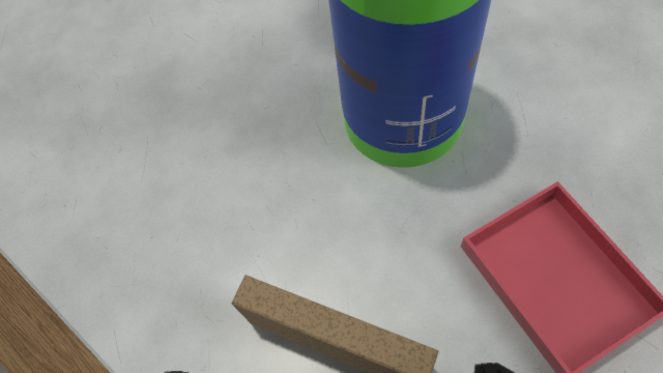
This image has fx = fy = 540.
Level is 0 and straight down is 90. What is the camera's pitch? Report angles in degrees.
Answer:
62°
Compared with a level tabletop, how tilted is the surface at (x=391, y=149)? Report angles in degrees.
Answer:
89°
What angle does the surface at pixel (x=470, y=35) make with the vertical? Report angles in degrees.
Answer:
0°
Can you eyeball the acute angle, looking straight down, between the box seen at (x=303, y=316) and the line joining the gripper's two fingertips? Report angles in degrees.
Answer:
24°
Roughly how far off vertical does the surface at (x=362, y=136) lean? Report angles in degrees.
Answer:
1°
